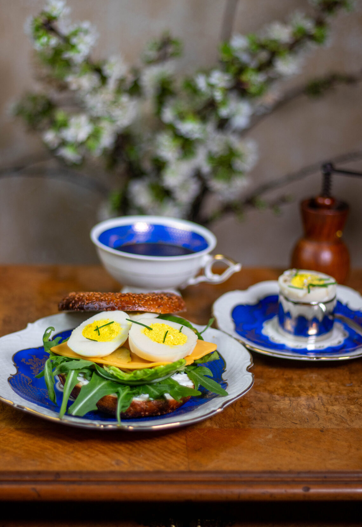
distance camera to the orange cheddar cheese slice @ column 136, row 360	478 millimeters
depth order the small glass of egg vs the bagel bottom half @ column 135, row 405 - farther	the small glass of egg
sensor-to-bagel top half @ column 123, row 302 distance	514 millimeters
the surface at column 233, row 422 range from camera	478 millimeters
